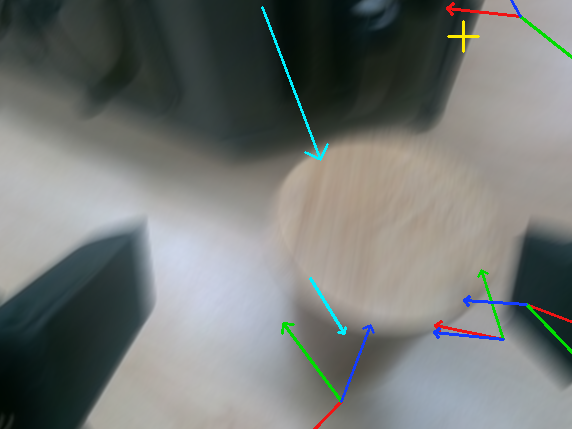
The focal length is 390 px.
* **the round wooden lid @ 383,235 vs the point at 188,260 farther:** the point at 188,260
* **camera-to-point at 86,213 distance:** 20.3cm
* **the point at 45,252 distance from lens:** 19.1cm
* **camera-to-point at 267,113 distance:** 19.1cm
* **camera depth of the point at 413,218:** 10.4cm
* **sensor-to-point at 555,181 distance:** 20.3cm
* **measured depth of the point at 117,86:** 19.5cm
